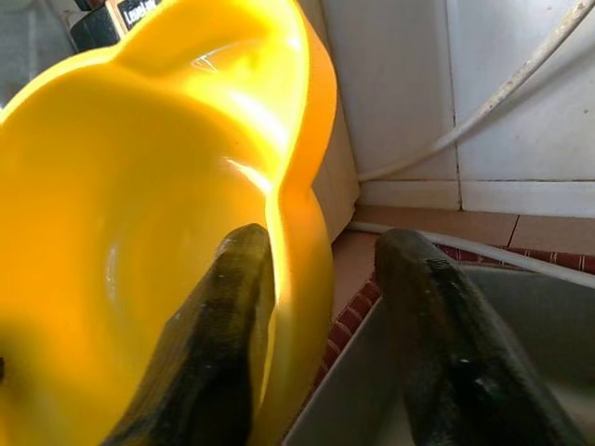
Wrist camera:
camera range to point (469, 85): 349 millimeters
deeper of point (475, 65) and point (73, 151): point (475, 65)
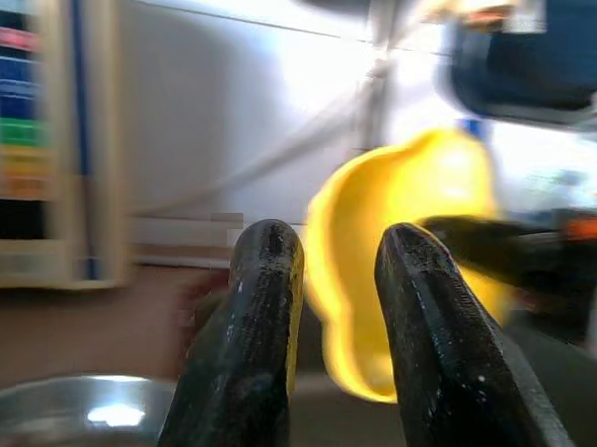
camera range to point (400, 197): 202 millimeters
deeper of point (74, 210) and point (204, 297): point (204, 297)
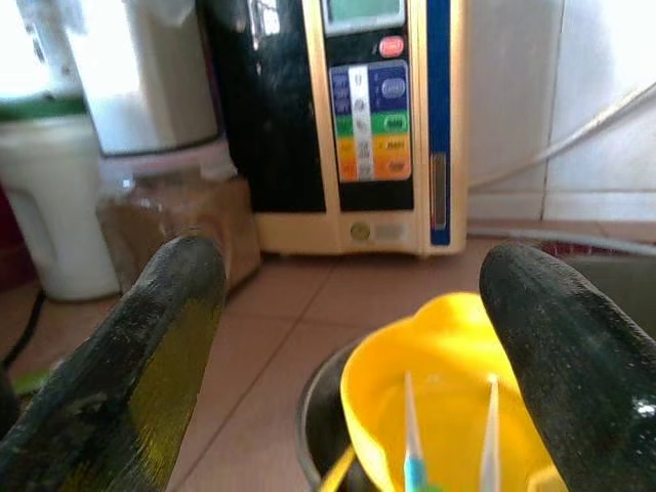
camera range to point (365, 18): 341 millimeters
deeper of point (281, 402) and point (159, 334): point (281, 402)
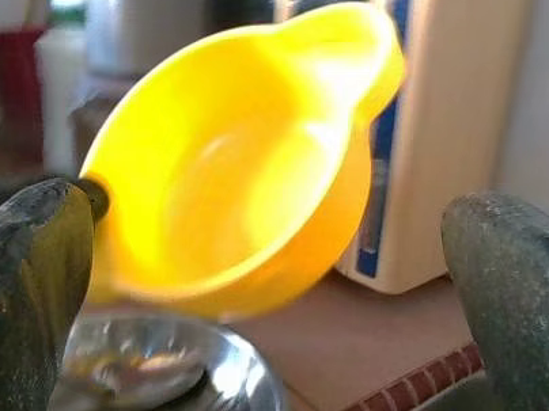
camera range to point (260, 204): 229 millimeters
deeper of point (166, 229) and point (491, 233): point (166, 229)
